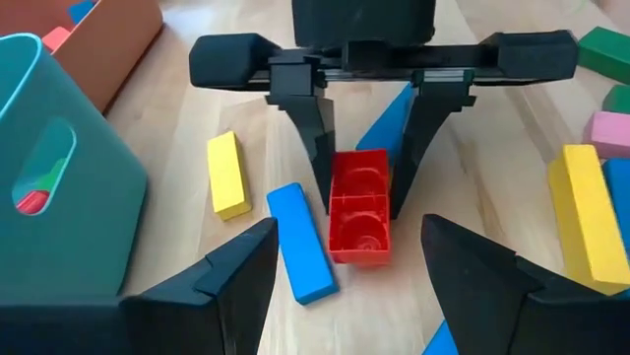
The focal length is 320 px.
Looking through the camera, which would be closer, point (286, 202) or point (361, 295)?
point (361, 295)

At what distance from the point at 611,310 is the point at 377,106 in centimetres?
22.5

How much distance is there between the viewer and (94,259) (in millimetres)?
196

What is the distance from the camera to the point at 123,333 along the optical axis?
0.122ft

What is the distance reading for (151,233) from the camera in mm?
243

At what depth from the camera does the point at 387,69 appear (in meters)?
0.161

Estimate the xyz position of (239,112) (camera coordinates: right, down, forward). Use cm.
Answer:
(-7.2, -6.2, 29.3)

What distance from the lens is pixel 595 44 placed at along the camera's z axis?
0.216 meters

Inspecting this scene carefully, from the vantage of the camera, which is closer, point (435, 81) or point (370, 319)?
point (435, 81)

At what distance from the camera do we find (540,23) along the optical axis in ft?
0.852

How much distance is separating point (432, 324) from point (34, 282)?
20.6 centimetres

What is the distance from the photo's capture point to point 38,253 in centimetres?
16.3

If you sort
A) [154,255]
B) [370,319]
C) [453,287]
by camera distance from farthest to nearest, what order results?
[154,255] > [370,319] > [453,287]

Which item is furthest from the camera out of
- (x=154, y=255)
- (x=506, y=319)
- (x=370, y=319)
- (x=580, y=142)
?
(x=154, y=255)

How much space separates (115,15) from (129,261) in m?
0.280

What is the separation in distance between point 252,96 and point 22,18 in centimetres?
37.8

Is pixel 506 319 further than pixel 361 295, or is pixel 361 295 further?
pixel 361 295

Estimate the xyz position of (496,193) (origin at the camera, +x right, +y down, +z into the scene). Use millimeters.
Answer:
(109, 8, 193)

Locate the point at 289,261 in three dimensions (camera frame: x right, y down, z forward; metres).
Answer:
(-0.016, 0.048, 0.188)

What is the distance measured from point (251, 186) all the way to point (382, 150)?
109mm

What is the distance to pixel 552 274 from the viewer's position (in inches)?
2.54

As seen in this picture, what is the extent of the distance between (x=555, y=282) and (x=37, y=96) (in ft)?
0.769

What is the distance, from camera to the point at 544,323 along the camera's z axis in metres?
0.054
